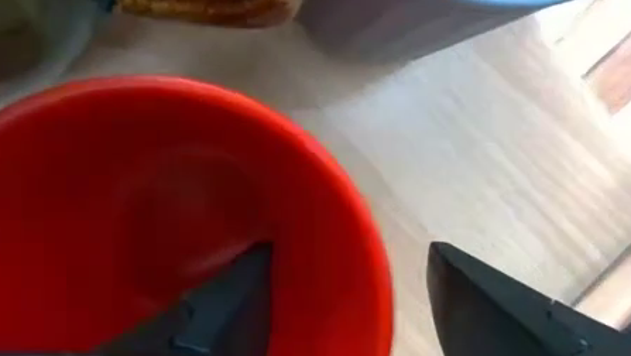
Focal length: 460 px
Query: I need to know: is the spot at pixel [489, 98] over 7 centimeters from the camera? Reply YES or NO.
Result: YES.
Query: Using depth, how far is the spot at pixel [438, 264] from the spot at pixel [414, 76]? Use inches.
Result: Around 3.9 inches.
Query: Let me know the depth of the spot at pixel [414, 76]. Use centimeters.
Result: Around 17.3 centimeters.
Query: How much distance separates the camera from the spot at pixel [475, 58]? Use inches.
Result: Around 6.9 inches.
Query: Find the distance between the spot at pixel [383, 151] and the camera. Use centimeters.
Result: Around 17.4 centimeters.
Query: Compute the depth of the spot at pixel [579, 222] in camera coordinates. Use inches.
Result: Around 7.1 inches.
